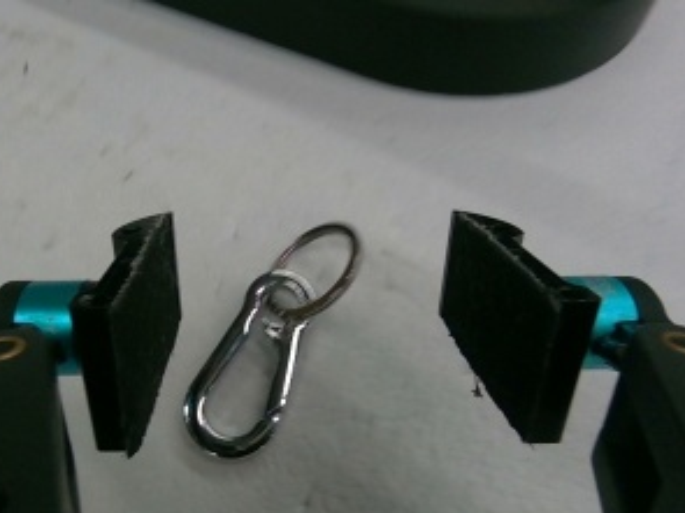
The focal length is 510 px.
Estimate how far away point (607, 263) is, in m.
0.137
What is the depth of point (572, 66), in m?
0.163
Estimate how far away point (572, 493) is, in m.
0.110
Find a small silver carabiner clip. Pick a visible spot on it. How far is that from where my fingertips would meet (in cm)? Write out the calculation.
Where the fingertips would meet: pixel (310, 307), depth ~ 11.2 cm
Small silver carabiner clip: pixel (228, 446), depth ~ 11.8 cm
Forward = object depth - fingertip depth = 11.8 - 11.2 = 0.6 cm
Right of the fingertips ~ -1.9 cm
Down from the fingertips ~ 3.3 cm
Straight-line distance = sqrt(forward**2 + right**2 + down**2) = sqrt(0.6**2 + (-1.9)**2 + 3.3**2) = 3.9 cm
